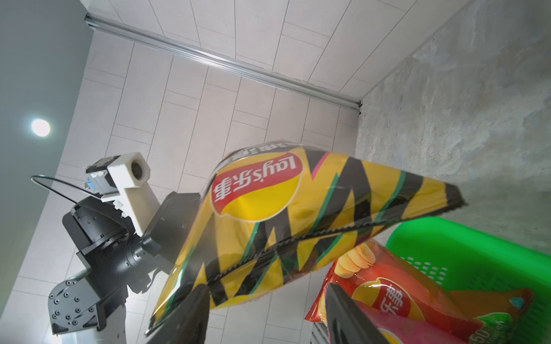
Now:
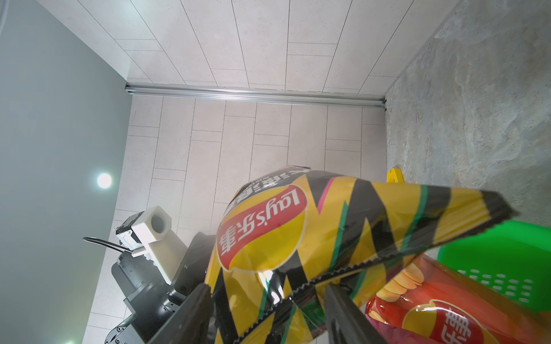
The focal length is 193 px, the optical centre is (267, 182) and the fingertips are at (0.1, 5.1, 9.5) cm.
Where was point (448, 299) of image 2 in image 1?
[391, 278]
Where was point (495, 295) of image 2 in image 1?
[423, 276]
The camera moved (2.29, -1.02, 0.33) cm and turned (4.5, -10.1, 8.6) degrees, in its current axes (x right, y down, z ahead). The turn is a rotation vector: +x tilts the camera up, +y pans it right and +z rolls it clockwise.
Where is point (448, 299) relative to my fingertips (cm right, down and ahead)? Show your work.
Match in image 1: (391, 278)
Lens distortion: small, but non-square pixels can throw off triangulation
Depth: about 18.7 cm
Right of the camera: about 17.7 cm
Down from the camera: about 10.6 cm
From the fingertips = (right, down, depth) - fingertips = (17.7, 10.6, 18.7) - (0.1, 5.1, 9.5) = (17.6, 5.5, 9.2) cm
Between the fingers? no
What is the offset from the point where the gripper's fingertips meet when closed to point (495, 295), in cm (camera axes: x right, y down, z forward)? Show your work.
Match in image 1: (423, 276)
Lens distortion: small, but non-square pixels can throw off triangulation
Depth: about 18.0 cm
Right of the camera: about 21.4 cm
Down from the camera: about 9.9 cm
From the fingertips = (right, down, depth) - fingertips = (21.4, 9.9, 18.0) - (0.1, 5.1, 9.5) = (21.3, 4.8, 8.5) cm
Between the fingers? no
